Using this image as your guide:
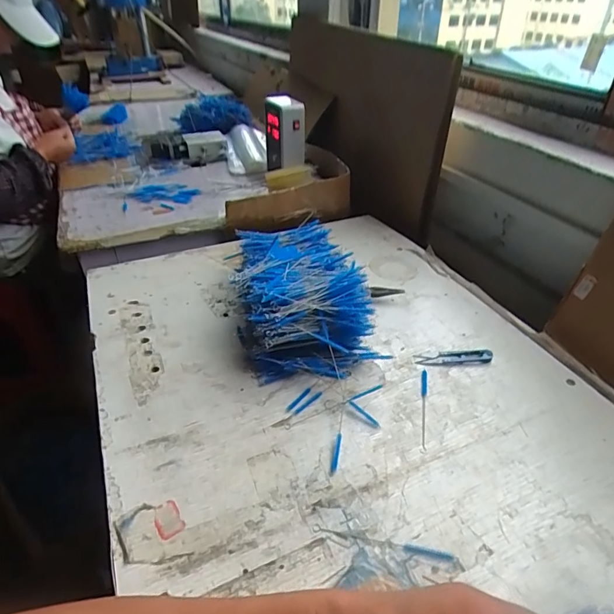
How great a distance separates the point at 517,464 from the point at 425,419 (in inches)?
4.16

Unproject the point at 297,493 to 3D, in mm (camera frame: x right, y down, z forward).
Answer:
(-9, 188, 454)

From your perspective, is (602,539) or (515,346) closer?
(602,539)

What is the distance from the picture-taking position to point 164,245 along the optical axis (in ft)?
2.927

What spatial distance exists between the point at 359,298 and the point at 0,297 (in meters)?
1.090

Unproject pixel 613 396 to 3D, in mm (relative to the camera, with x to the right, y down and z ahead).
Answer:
(388, 113, 569)

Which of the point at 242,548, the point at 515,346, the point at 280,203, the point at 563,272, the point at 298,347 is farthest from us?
the point at 280,203

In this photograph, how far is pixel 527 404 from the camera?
1.816ft

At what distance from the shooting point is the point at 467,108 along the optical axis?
964mm

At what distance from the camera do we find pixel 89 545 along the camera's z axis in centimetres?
86.1

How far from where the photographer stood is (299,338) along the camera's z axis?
0.568 m

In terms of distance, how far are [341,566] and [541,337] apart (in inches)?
17.34

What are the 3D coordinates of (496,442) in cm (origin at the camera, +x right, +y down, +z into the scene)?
(21.4, 15.3, 50.8)

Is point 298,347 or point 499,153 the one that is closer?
point 298,347

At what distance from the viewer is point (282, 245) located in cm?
72.7

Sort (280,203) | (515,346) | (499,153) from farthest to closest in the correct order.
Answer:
(280,203)
(499,153)
(515,346)

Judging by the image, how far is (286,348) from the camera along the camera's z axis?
1.887ft

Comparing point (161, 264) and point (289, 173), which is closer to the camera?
point (161, 264)

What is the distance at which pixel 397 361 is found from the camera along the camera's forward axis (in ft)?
1.995

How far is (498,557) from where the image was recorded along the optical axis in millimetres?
405

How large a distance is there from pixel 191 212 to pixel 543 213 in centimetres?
68.4

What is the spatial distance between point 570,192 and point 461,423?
1.385 feet

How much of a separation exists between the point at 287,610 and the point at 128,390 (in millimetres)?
353
